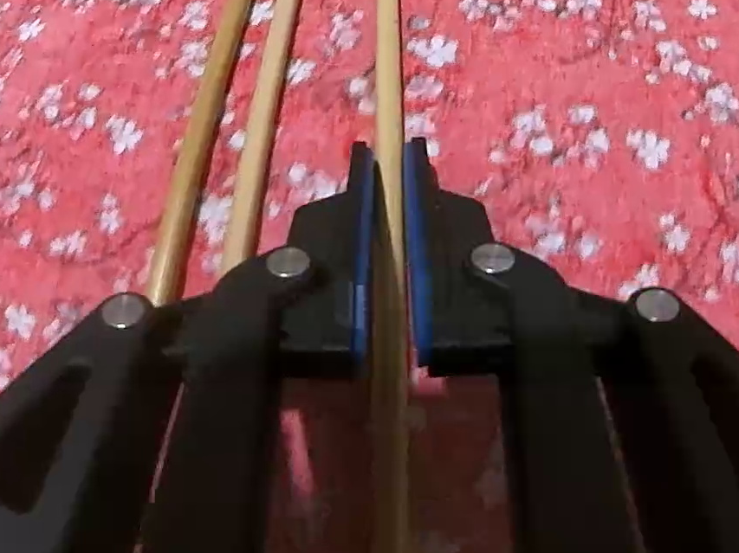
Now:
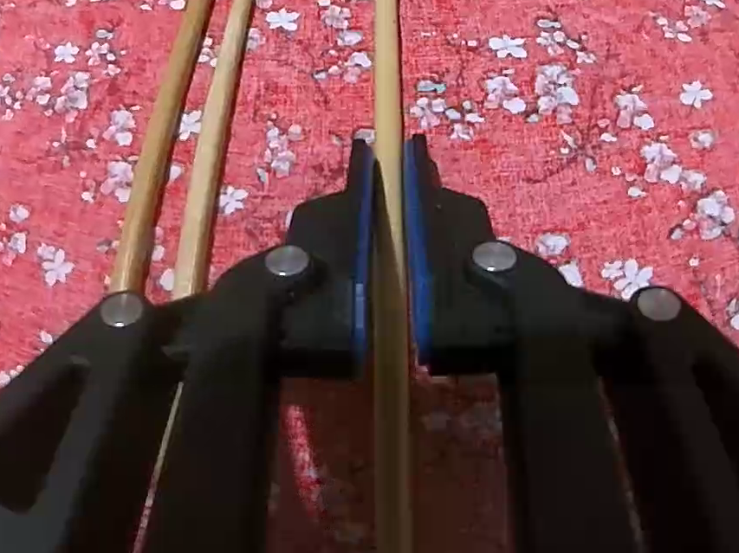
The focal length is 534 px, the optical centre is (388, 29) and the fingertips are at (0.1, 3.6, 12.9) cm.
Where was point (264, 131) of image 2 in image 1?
[330, 17]
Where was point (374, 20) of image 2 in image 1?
out of view
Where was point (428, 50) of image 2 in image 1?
out of view
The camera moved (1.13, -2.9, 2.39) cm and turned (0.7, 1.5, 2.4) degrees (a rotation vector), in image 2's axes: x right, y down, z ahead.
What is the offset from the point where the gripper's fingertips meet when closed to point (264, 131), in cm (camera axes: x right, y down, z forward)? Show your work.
Match in image 1: (330, 17)
Lens distortion: small
Corrected for the turn = (330, 17) rotated by (-0.7, -1.5, -2.4) degrees = (316, 26)
Shift in y = 26 - 131 = -105 px
Pixels from centre = 26 - 29 = -3 px
Depth = (focal length * move down - pixels from centre * move ahead) / shift = (534 * (-2.9) - (-3) * 2.39) / (-105) = (-1548.6 - (-7.17)) / (-105) = -1541.43 / (-105) = 14.7 cm
Right of the camera = (x - centre x) * depth / focal length = (264 - 388) * 14.7 / 534 = -3.4 cm
Down from the camera = (y - centre y) * depth / focal length = (131 - 29) * 14.7 / 534 = 2.8 cm
From the fingertips = (right, down, depth) - fingertips = (-3.4, 2.8, 14.7) - (0.1, 3.6, 12.9) = (-3.5, -0.8, 1.8) cm
Between the fingers? no
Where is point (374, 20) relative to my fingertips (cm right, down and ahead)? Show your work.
Match in image 1: out of view, so can't triangulate
Depth by eye ~ 16.4 cm
Right of the camera = (x - centre x) * depth / focal length = (374 - 388) * 16.4 / 534 = -0.4 cm
Down from the camera = (y - centre y) * depth / focal length = (20 - 29) * 16.4 / 534 = -0.3 cm
From the fingertips = (right, down, depth) - fingertips = (-0.4, -0.3, 16.4) - (0.1, 3.6, 12.9) = (-0.5, -3.9, 3.5) cm
Between the fingers? no
